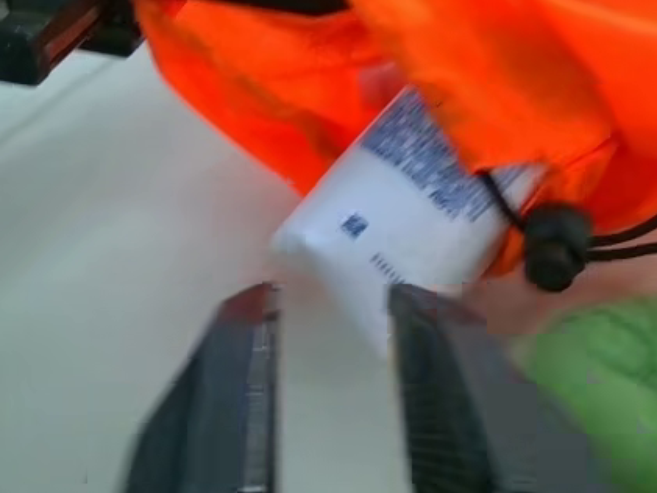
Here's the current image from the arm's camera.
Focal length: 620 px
The surface at x=319, y=53 is at a depth of 16 cm.
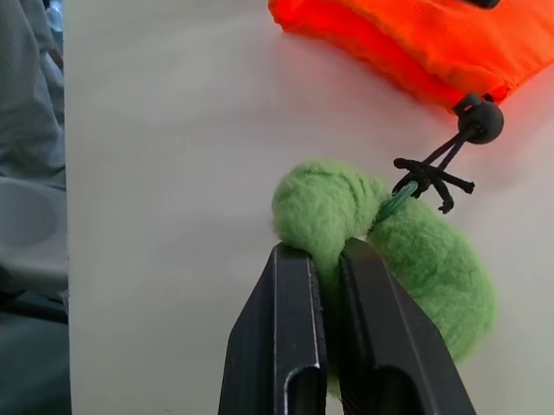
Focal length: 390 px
The surface at x=372, y=226 is at a depth of 11 cm.
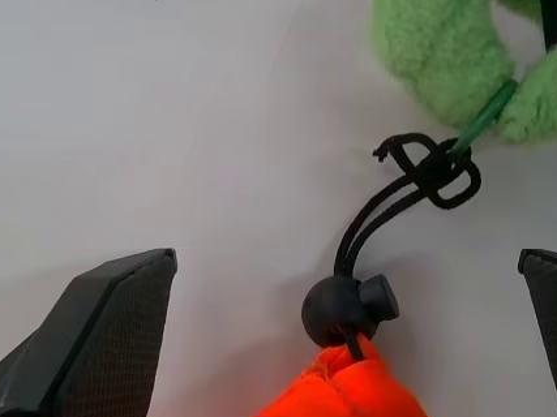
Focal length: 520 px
The surface at x=315, y=31 is at a depth of 14 cm.
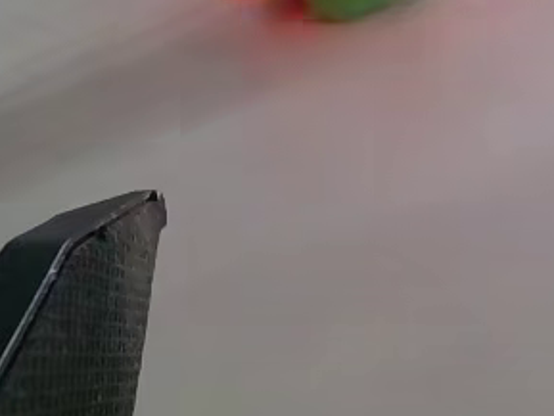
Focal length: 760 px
The surface at x=269, y=8 is at a depth of 36 cm.
